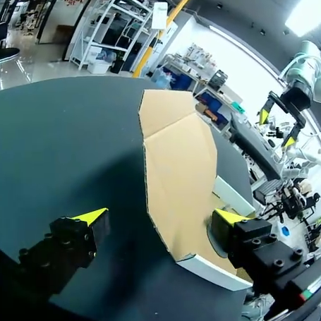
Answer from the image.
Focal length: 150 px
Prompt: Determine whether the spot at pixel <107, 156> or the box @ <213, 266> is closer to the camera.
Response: The box @ <213, 266>.

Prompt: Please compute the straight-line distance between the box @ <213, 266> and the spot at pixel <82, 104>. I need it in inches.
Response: Around 15.1 in.

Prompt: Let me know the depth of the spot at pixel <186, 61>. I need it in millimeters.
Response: Around 4016 mm.

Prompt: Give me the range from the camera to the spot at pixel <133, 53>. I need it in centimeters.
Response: Around 308.1 cm.

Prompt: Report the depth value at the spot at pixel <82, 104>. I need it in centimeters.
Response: Around 28.7 cm.

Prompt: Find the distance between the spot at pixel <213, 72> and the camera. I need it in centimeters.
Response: Around 384.8 cm.

